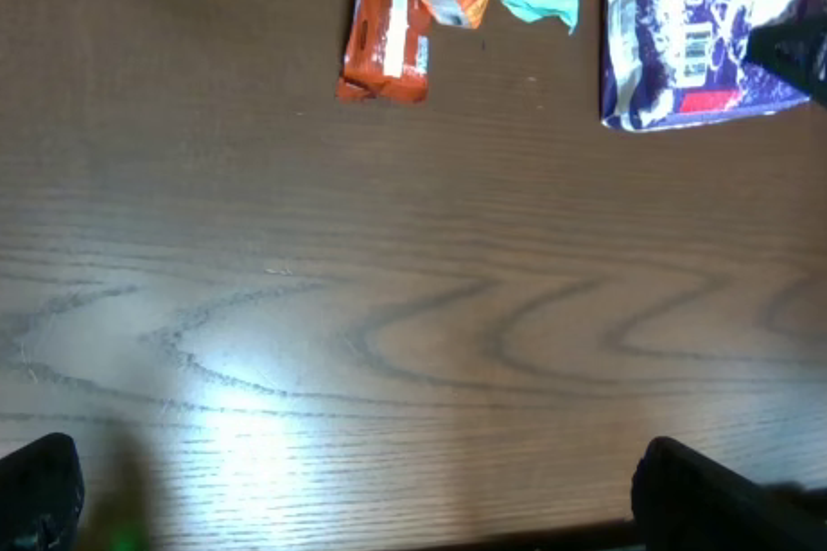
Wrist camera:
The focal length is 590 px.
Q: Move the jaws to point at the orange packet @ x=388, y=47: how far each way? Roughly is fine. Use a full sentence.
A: For the TCP to aim directly at the orange packet @ x=388, y=47, the required in-plane correction is 2 cm to the right and 4 cm up.
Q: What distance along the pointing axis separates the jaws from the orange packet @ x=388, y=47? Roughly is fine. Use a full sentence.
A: Moving straight along its axis, the tool tip reaches the level of the orange packet @ x=388, y=47 after 25 cm.
